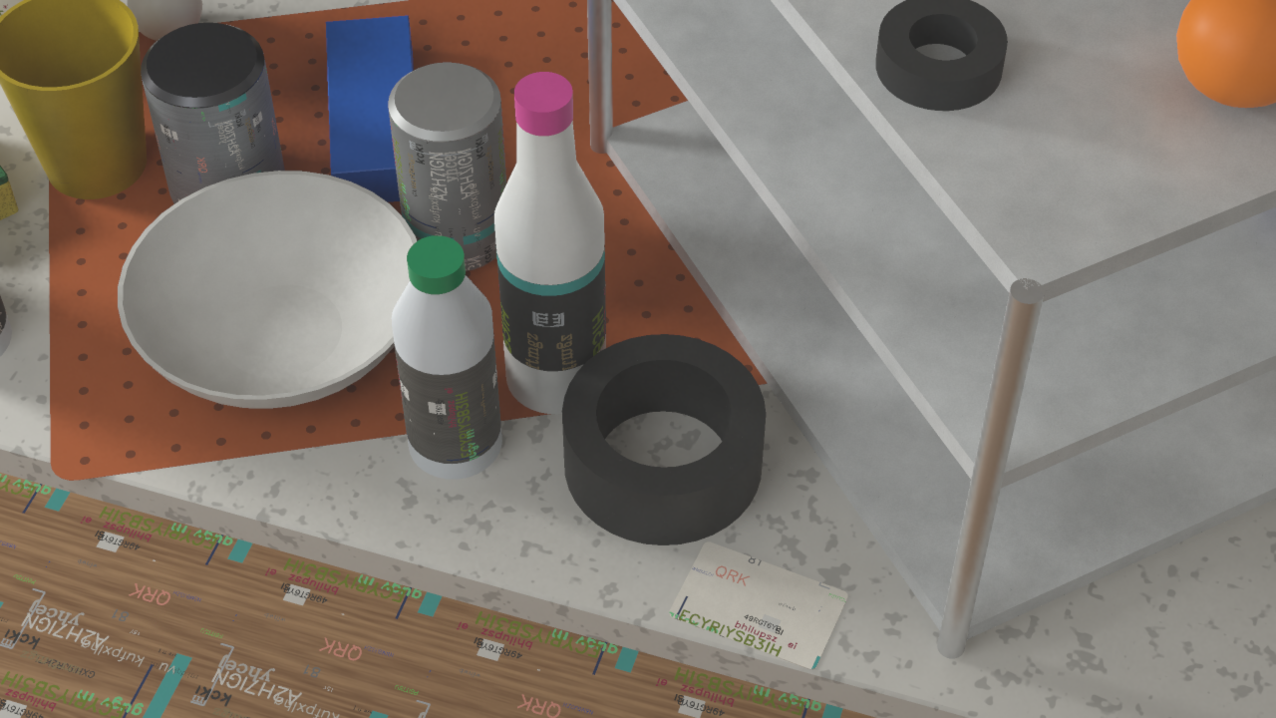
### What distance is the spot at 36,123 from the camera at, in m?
Approximately 1.31 m.

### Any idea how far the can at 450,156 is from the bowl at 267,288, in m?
Approximately 0.16 m.

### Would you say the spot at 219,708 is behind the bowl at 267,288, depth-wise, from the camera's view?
Yes.

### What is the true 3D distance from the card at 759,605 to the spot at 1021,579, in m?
Approximately 0.14 m.

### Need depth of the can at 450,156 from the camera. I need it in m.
Approximately 1.25 m.

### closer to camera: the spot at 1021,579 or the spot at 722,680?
The spot at 1021,579.

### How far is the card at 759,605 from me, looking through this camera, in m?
Approximately 1.18 m.

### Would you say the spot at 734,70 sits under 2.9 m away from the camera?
Yes.

